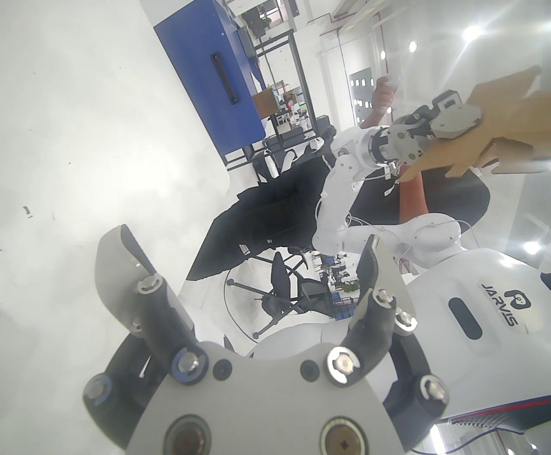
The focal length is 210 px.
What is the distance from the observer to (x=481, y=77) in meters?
3.666

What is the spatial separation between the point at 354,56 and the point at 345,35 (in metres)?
0.632

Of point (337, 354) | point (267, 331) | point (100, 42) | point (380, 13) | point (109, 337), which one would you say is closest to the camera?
point (337, 354)

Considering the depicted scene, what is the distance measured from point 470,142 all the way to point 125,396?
0.342 m

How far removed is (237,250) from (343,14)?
313.32 inches

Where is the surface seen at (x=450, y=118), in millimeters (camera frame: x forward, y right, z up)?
(240, 227, 136)

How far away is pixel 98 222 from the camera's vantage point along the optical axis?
9.55 inches

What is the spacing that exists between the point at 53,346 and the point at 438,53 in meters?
7.096

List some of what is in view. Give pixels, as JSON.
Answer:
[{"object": "carton", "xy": [490, 129]}]

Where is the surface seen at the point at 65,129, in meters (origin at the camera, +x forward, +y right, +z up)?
(0.230, -0.244, 0.118)

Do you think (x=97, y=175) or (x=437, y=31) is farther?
(x=437, y=31)

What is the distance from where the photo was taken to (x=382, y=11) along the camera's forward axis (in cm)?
511.1

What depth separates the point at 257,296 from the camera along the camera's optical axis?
222.6cm

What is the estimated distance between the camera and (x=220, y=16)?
0.543 m

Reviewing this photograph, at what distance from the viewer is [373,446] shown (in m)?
0.043

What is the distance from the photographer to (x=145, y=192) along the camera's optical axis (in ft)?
1.081

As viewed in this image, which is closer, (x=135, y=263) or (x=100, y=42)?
(x=135, y=263)

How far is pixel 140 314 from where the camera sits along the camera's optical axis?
0.066 meters
